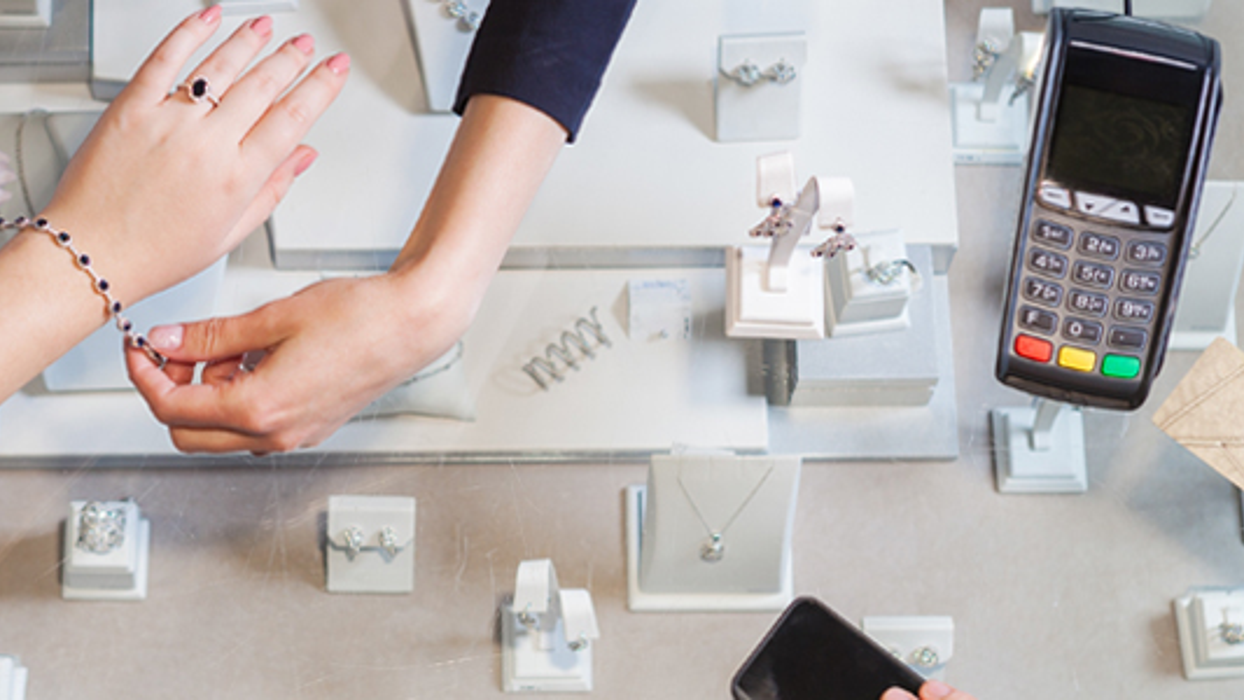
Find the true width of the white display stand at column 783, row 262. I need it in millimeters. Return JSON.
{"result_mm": 50}
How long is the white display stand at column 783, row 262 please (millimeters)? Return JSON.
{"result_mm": 93}
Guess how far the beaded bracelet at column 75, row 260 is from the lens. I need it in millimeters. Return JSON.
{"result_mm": 783}
